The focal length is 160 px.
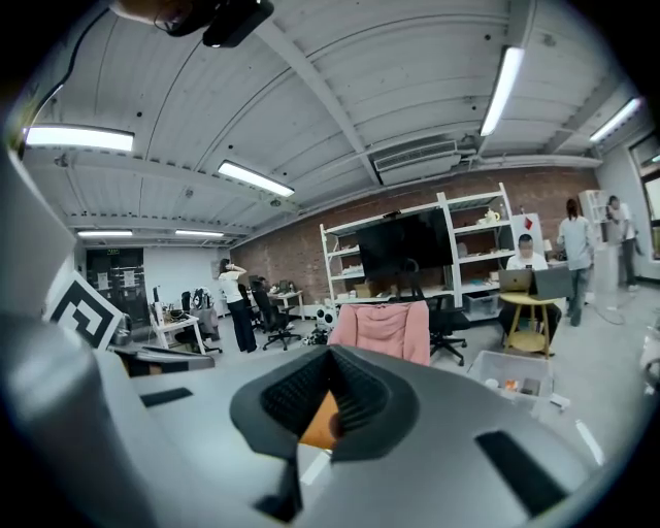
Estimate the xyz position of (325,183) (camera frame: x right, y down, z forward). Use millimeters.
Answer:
(-127, -1658, 2834)

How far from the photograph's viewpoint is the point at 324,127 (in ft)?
4.856

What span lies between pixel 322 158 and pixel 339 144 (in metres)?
0.356

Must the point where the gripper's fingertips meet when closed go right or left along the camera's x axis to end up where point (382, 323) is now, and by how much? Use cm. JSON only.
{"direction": "right", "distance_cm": 34.8}

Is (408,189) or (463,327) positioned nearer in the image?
(463,327)

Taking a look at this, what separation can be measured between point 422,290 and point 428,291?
0.141 m

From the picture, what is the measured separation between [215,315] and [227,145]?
99.02 inches

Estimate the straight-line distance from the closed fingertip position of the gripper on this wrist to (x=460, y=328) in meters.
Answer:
1.749

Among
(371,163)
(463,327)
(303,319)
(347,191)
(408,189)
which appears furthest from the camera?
(303,319)

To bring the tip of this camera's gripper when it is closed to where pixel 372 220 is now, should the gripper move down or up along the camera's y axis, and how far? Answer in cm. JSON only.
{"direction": "up", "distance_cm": 77.1}

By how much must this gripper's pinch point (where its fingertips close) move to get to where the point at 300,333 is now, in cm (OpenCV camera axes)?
(-60.1, 124.7, 275.4)

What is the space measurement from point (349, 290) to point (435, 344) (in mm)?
1907

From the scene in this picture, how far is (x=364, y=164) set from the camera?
2115 mm

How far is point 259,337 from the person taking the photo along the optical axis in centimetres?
274.4

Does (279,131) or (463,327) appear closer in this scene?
(463,327)

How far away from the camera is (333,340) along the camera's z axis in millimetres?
990

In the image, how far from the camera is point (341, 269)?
3197mm

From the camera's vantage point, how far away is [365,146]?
191.6cm

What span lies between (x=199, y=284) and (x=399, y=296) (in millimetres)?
5617

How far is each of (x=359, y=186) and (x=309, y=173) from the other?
1.092m

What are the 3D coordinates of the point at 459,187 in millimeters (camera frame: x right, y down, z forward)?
(2274, -1427, 2122)

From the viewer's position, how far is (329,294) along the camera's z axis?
3414mm

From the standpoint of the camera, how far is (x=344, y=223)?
315.9 cm

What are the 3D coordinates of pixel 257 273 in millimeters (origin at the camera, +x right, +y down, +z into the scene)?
(-2264, 205, 4446)

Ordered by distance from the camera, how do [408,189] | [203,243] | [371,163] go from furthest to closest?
[203,243]
[408,189]
[371,163]

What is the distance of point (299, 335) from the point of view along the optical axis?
255.3cm

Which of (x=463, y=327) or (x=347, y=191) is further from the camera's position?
(x=347, y=191)
